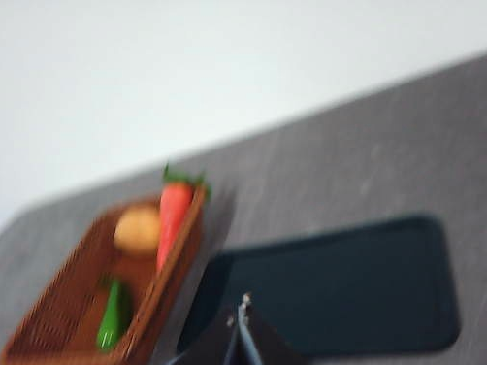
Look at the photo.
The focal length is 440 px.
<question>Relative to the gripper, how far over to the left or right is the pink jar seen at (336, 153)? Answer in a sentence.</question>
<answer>I'd need a view that shows the pink jar, and this one doesn't.</answer>
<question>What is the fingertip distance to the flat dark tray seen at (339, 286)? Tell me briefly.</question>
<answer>Approximately 31.6 cm.</answer>
